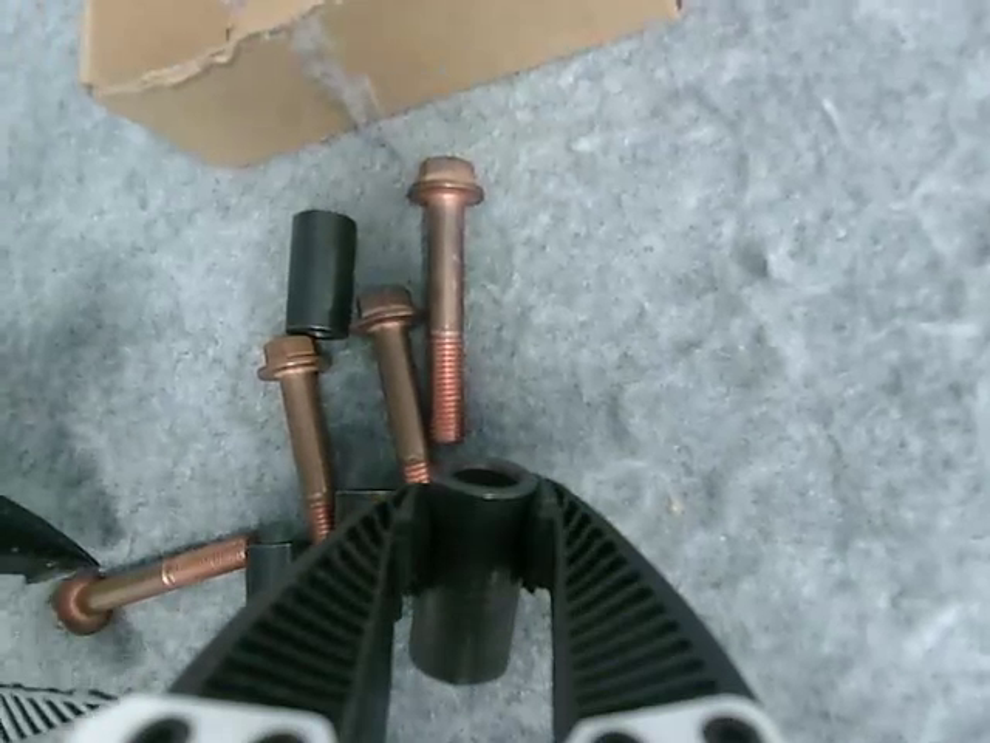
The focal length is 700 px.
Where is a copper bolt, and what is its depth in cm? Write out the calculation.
Pixel: (444, 189)
Edges: (446, 157), (446, 441)
Span in the image = 441 - 157 = 284 px
Physical span ~ 7.4 cm
Depth = focal length * physical span / span in the image = 700 * 7.4 / 284 = 18.2 cm
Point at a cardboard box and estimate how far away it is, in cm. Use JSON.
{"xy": [242, 81], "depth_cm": 18.2}
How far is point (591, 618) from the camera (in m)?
0.09
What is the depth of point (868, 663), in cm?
14.4
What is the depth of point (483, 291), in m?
0.19
